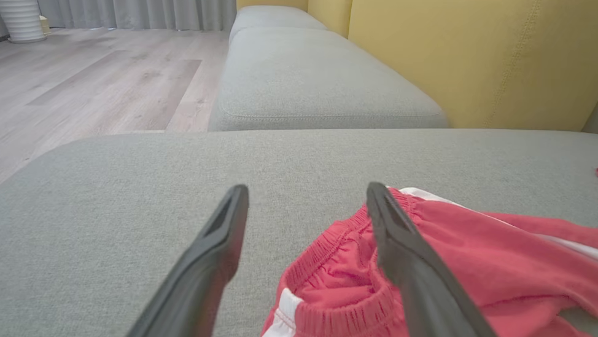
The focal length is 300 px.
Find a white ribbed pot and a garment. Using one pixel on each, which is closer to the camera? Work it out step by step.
White ribbed pot: at (18, 8), depth ~ 241.5 cm
Garment: at (536, 266), depth ~ 22.2 cm
Depths: 22.2 < 241.5
Answer: garment
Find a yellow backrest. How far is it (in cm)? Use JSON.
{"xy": [500, 28], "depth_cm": 61.2}
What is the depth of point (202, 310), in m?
0.066
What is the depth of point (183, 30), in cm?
338.7
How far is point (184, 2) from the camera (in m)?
3.270
